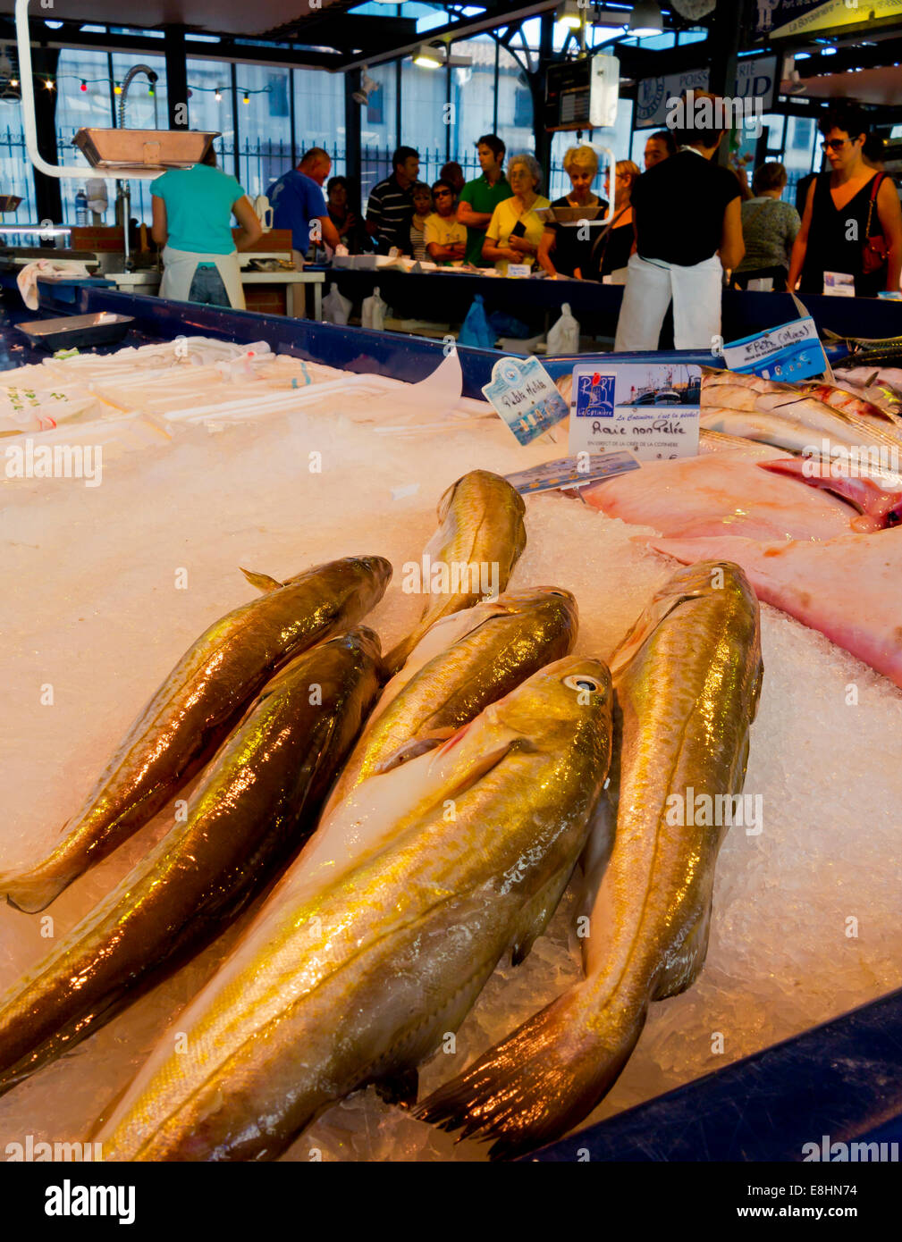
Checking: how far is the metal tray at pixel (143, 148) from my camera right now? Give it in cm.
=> 349.5
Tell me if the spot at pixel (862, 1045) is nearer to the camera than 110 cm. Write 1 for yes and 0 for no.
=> 0
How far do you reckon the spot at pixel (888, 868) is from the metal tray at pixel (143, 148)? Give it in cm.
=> 277.6
